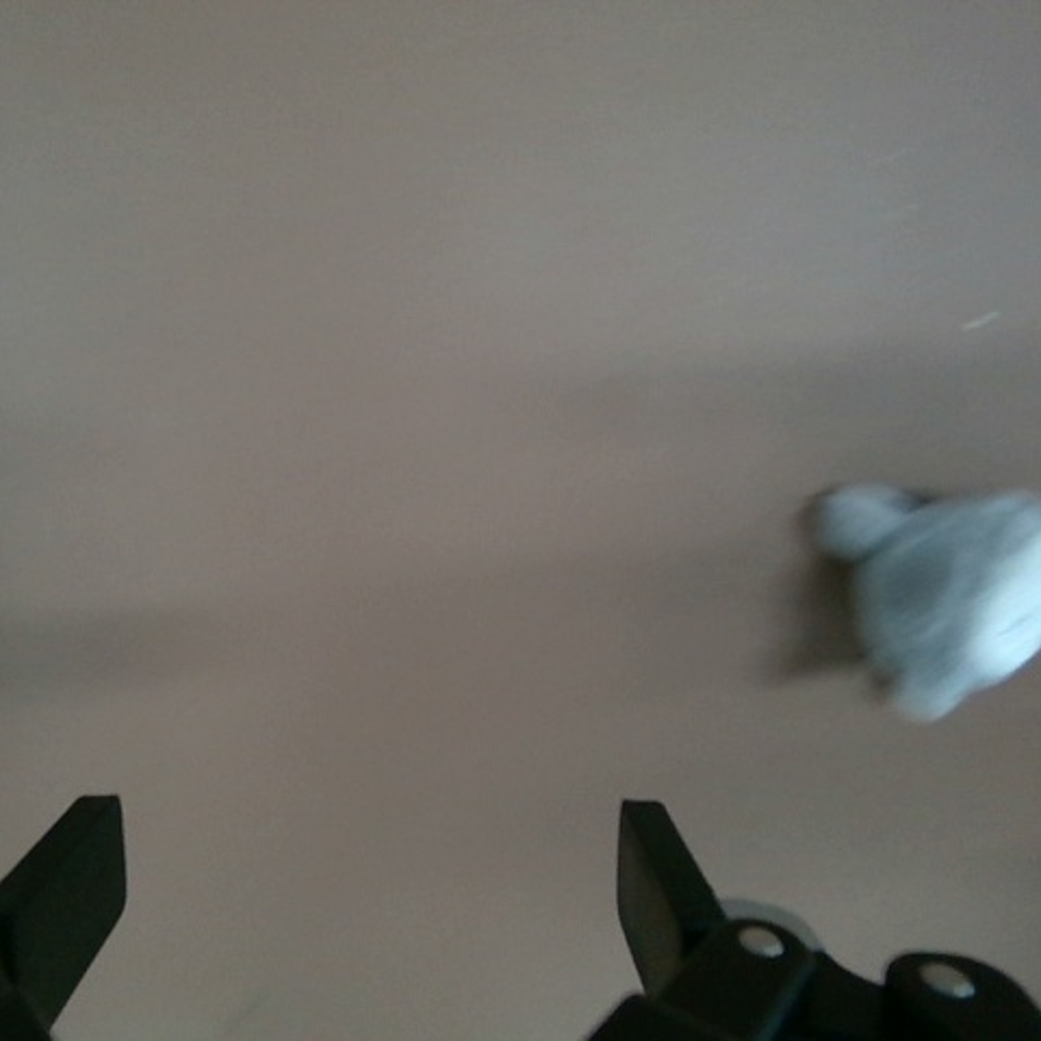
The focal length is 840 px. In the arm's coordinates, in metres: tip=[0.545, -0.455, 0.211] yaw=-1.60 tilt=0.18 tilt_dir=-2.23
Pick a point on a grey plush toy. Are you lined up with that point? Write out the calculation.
Grey plush toy: pixel (964, 597)
Where the gripper would land: (330, 581)
Offset right in the picture ≈ 0.264 m
Offset up in the picture ≈ -0.007 m
Picture right, in the arm's axes = (cos(yaw), sin(yaw)) = (cos(-1.60), sin(-1.60)) = (-0.029, -1.000)
Picture up, in the arm's axes = (-sin(yaw), cos(yaw)) = (1.000, -0.029)
Move = offset right × picture right + offset up × picture up = 0.264 × (-0.029, -1.000) + (-0.007) × (1.000, -0.029) = (-0.015, -0.264) m
Target = tip + move = (0.545, -0.455) + (-0.015, -0.264) = (0.530, -0.719) m
Distance to move = √((-0.015)² + (-0.264)²) = 0.264 m
Lined up (within 0.02 m)? 0.264 ≥ 0.02, so no
